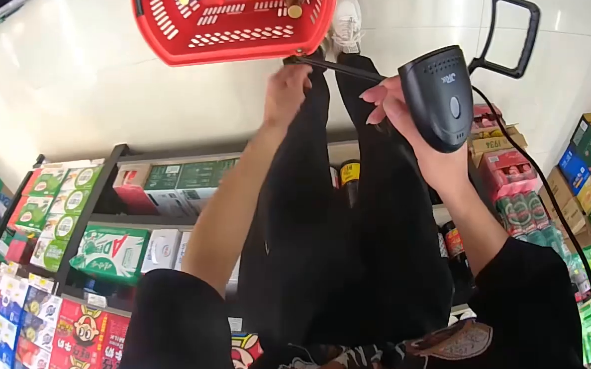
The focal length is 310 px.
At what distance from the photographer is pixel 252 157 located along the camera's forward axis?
0.450 meters

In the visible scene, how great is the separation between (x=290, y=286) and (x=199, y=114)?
3.329ft

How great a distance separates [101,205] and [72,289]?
90.0cm

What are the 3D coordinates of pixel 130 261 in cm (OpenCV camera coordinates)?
(-55.4, 28.2, 91.2)

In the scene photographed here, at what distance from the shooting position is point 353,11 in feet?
2.672

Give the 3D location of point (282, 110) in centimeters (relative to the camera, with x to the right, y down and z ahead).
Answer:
(-2.1, -11.6, 47.5)

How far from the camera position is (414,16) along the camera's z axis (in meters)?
0.838

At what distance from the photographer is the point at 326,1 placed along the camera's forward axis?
57.2cm

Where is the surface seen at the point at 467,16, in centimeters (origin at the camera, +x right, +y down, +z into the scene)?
(59.4, -54.8, 80.2)

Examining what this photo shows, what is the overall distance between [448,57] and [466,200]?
0.157 metres

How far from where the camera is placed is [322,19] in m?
0.608

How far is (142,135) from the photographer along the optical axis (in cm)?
130.7

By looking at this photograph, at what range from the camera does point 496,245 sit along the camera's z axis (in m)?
0.307

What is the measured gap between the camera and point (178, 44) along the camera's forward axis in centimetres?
68.0

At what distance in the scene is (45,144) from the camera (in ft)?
4.429

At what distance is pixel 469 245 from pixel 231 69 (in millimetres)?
1139
